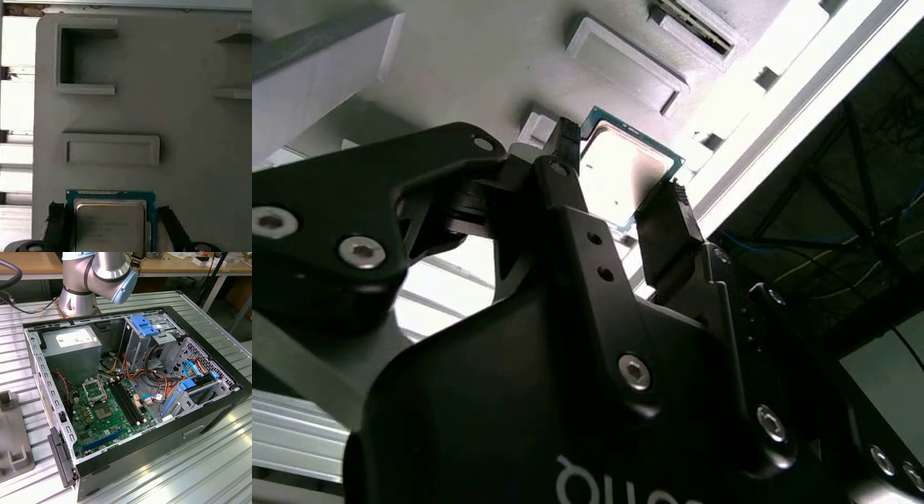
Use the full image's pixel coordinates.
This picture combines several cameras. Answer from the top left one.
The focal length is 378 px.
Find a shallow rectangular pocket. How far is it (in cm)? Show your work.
Location: (111, 148)
Endpoints: (63, 148), (159, 151)
Size in the image = sqrt((159 - 63)**2 + (151 - 148)**2) = 96 px
Real size ~ 5.6 cm
Depth = focal length * real size / size in the image = 378 * 5.6 / 96 = 22.0 cm
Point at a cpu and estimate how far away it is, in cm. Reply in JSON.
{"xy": [111, 236], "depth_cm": 15.6}
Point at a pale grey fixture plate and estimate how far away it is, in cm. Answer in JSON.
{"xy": [192, 153], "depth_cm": 23.0}
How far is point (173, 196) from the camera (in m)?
0.231
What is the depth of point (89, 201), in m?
0.156
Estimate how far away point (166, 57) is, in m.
0.227
